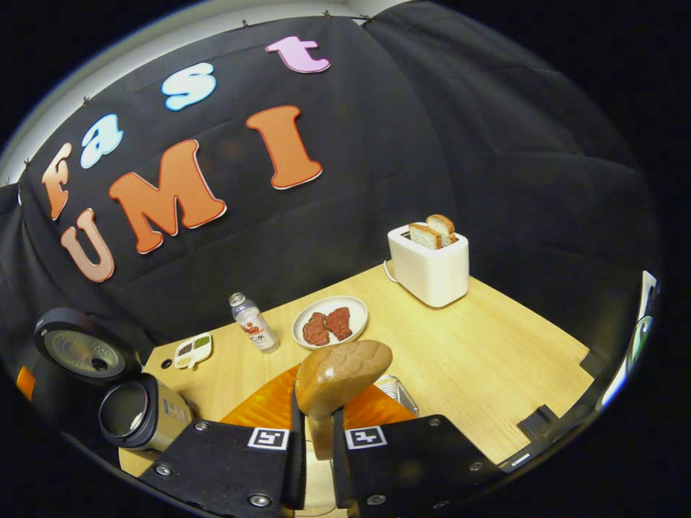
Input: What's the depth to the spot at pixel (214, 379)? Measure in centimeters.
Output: Approximately 46.4 cm
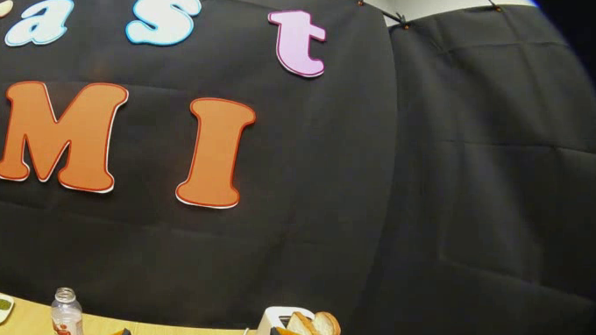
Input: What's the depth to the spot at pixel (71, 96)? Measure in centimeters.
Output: Approximately 50.7 cm
